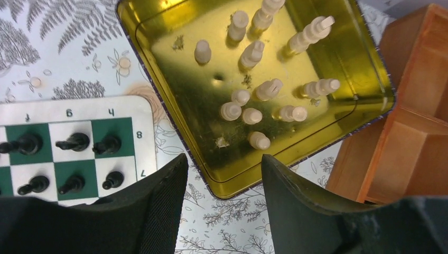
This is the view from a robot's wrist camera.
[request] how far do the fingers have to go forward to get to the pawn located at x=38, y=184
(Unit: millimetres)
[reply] 10 millimeters
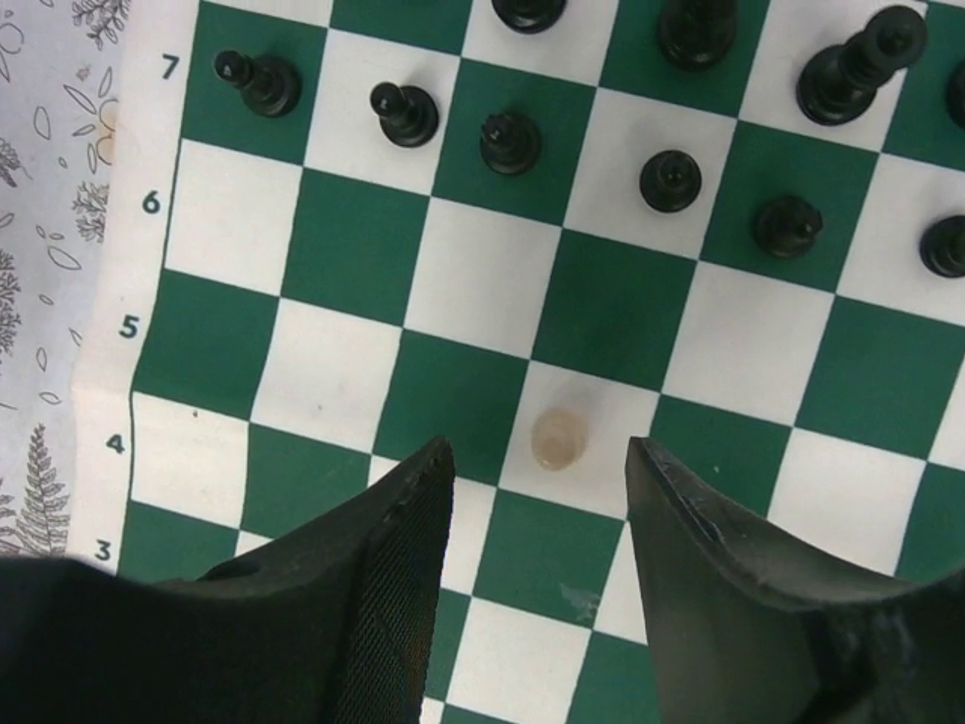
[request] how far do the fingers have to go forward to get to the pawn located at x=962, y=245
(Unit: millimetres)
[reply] 40 millimeters
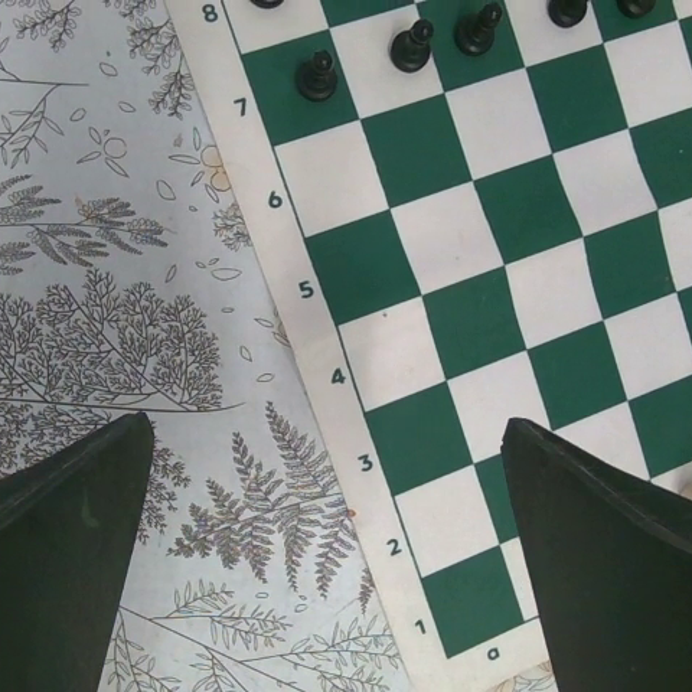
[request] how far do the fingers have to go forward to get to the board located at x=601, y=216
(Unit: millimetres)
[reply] 132 millimeters
